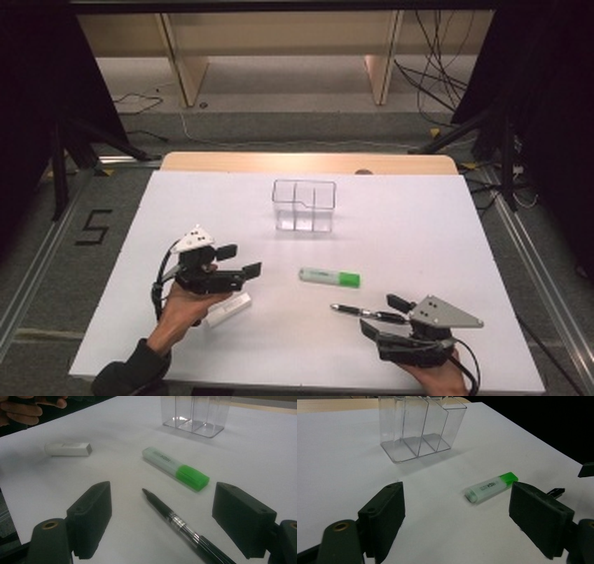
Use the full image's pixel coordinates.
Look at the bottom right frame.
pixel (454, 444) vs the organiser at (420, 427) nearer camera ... organiser at (420, 427)
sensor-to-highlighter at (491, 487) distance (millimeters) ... 247
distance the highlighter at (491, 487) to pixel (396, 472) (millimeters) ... 151
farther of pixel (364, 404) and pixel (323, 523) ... pixel (364, 404)
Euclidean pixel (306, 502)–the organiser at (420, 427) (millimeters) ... 162
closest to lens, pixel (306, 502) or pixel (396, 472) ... pixel (306, 502)
